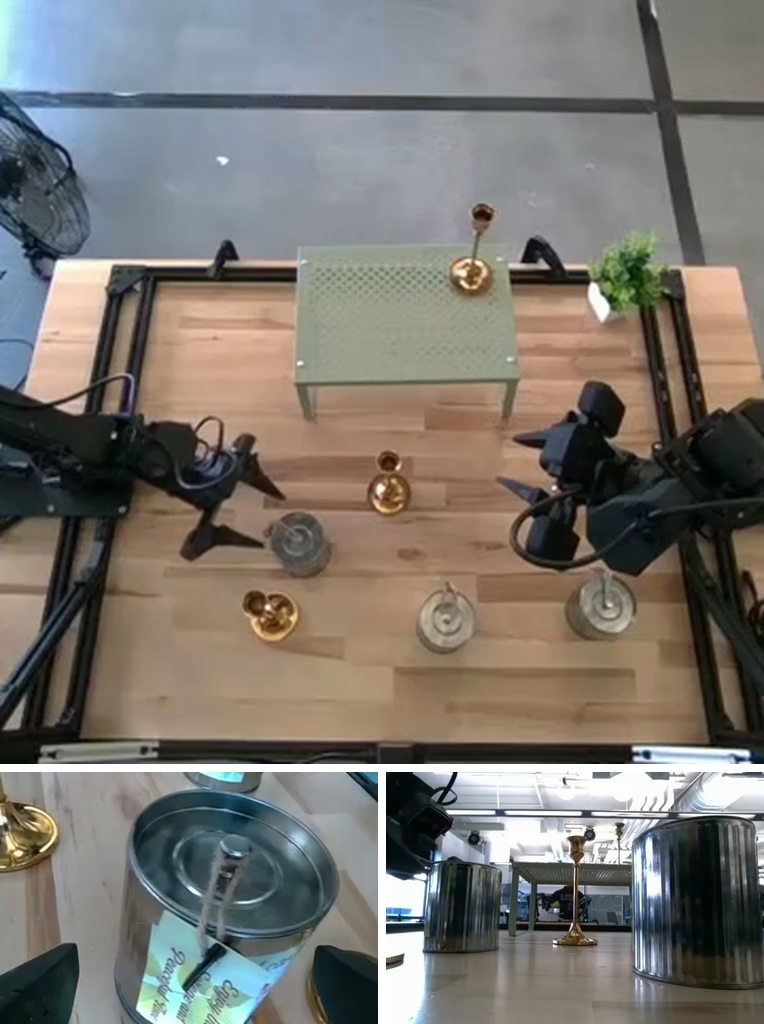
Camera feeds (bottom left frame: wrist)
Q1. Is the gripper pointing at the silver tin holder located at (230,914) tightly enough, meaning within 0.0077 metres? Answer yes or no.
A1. no

